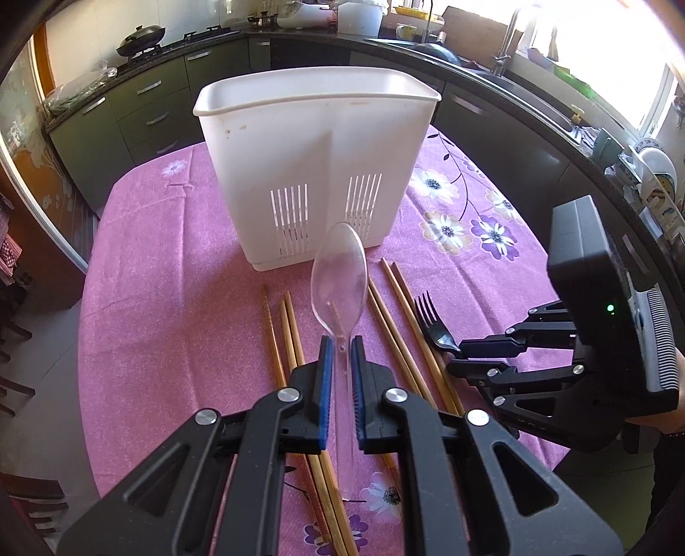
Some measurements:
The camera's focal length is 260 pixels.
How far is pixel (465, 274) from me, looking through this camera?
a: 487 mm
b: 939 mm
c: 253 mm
c: 253 mm
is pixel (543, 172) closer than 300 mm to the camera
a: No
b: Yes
a: No
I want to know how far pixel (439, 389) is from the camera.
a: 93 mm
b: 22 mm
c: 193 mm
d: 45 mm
c: 193 mm
